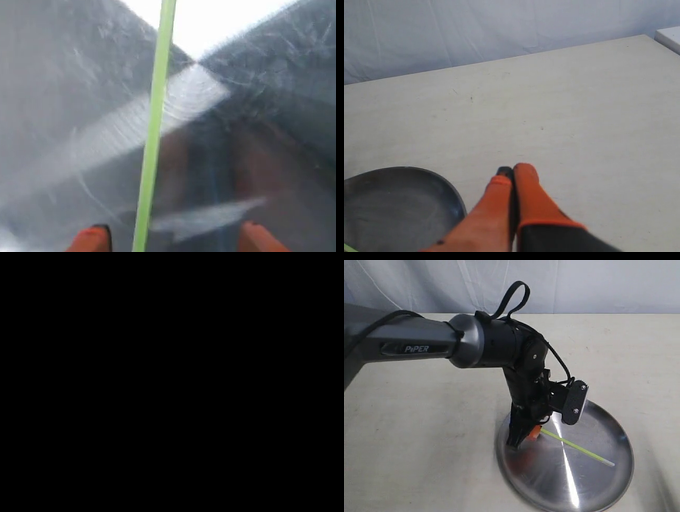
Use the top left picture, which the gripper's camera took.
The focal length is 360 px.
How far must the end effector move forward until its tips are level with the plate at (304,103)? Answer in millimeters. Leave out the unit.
31
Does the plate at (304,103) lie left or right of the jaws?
right
